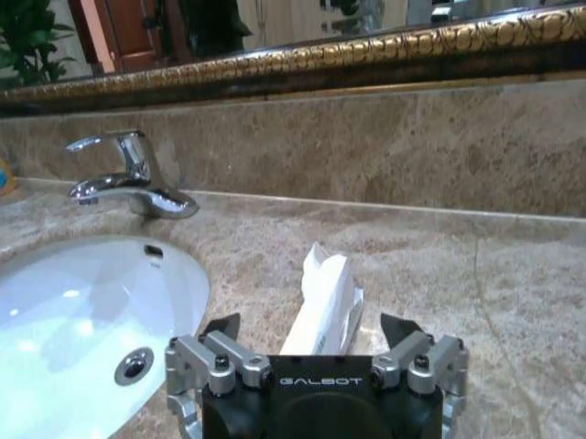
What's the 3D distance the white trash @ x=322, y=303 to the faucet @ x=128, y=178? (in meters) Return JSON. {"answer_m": 0.380}
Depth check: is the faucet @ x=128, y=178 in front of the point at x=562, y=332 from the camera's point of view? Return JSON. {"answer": false}
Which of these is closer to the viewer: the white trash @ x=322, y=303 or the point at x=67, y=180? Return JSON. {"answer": "white trash @ x=322, y=303"}
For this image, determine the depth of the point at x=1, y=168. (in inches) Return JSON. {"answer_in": 28.6}
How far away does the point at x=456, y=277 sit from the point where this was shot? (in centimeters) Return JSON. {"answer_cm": 31.5}
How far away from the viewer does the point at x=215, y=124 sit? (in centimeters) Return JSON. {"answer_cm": 51.3}
